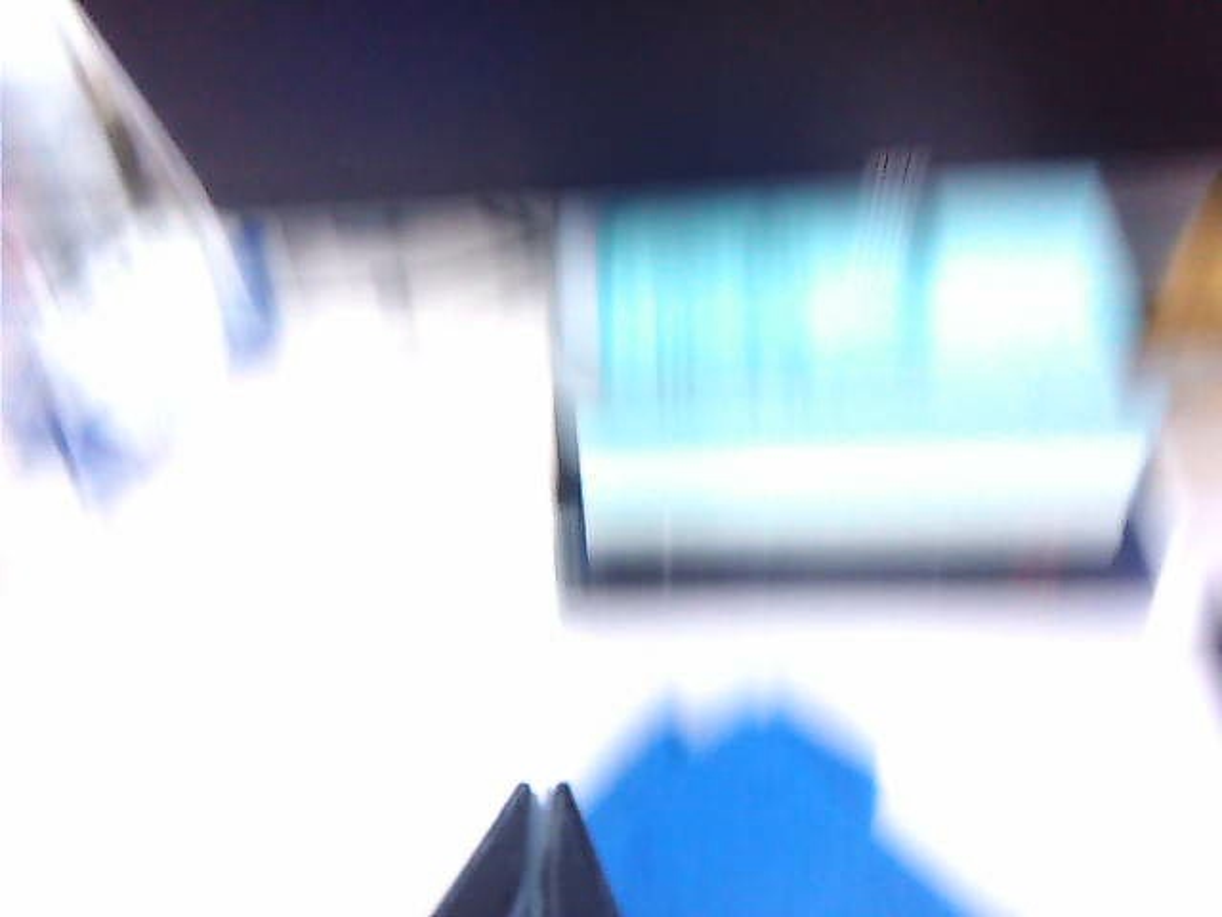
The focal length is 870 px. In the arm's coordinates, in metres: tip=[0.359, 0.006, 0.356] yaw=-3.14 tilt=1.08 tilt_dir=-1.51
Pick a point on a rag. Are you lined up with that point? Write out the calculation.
Rag: pixel (764, 824)
Spot straight below the gripper: below the image
Offset right in the image ≈ 0.034 m
Offset up in the image ≈ 0.038 m
Image right, in the arm's axes = (cos(yaw), sin(yaw)) = (cos(-3.14), sin(-3.14)) = (-1.000, -0.002)
Image up, in the arm's axes = (-sin(yaw), cos(yaw)) = (0.002, -1.000)
Move = offset right × image right + offset up × image up = 0.034 × (-1.000, -0.002) + 0.038 × (0.002, -1.000) = (-0.034, -0.038) m
Goal = tip + move = (0.359, 0.006) + (-0.034, -0.038) = (0.325, -0.032) m
Distance to move = √((-0.034)² + (-0.038)²) = 0.051 m
Lined up (within 0.02 m)? 0.051 ≥ 0.02, so no
